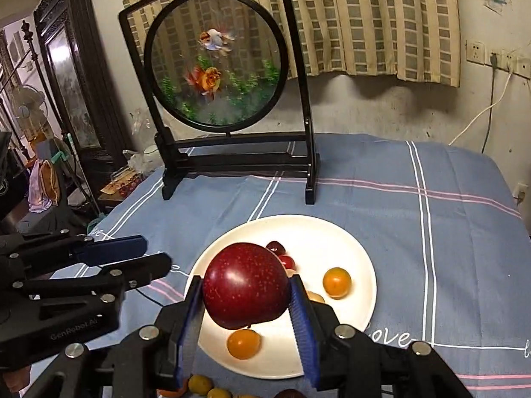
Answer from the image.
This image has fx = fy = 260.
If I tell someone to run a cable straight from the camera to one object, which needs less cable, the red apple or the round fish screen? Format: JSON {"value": "the red apple"}
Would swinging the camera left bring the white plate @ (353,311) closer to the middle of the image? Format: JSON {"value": "no"}
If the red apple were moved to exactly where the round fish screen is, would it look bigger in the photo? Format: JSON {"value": "no"}
